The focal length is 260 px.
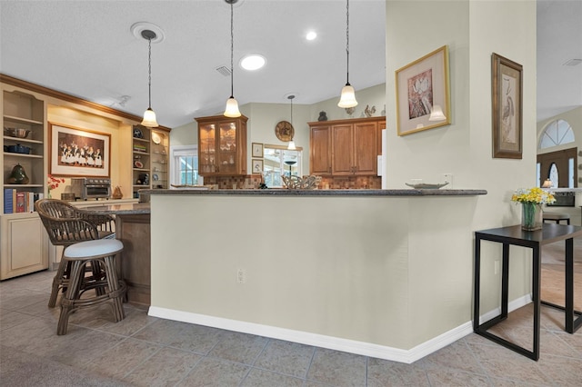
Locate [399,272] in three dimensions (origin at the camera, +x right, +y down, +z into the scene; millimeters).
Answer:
(680, 498, 1629)

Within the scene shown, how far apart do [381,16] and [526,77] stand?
1767mm

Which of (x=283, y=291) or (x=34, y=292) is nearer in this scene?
(x=283, y=291)

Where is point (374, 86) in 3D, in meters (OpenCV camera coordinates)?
(1.73, -2.22, 5.42)

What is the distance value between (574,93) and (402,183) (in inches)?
231

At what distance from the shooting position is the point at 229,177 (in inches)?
209

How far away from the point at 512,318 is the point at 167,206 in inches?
117

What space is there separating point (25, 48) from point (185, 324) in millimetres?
3263

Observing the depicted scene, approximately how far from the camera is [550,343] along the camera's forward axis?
179 cm

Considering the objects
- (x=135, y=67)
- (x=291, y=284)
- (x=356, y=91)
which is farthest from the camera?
(x=356, y=91)

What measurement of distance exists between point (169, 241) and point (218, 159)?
3.17 m

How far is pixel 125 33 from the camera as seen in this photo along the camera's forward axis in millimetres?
2727

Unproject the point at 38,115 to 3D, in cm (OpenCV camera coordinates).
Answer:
(-336, -103, 346)

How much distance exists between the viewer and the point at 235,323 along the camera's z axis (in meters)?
1.98

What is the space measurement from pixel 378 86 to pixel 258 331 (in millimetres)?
5135

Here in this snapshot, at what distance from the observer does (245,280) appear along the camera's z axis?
1966 mm

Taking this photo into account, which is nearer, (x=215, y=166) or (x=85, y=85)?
(x=85, y=85)

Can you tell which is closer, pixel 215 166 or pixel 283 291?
pixel 283 291

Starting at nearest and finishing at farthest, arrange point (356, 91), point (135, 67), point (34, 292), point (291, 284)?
point (291, 284)
point (34, 292)
point (135, 67)
point (356, 91)

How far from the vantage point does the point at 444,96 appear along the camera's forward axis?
2012mm

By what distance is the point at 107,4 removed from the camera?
92.7 inches

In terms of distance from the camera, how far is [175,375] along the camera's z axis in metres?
1.51

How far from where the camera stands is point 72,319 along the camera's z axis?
2154mm
